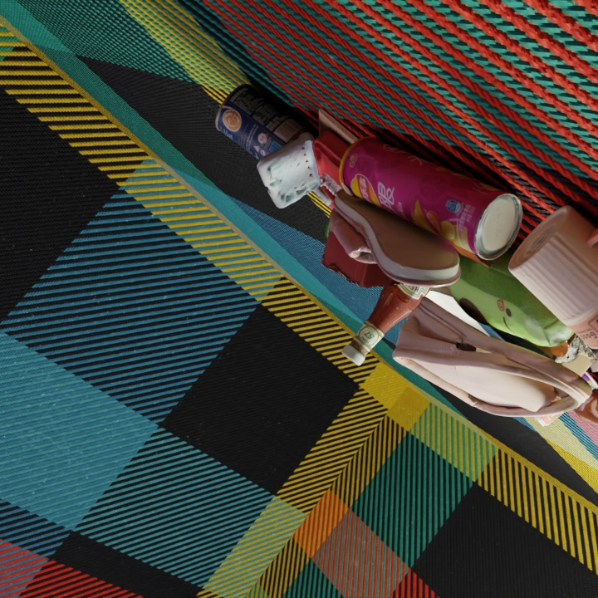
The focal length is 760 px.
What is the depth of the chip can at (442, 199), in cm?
80.1
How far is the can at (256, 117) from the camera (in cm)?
103.5
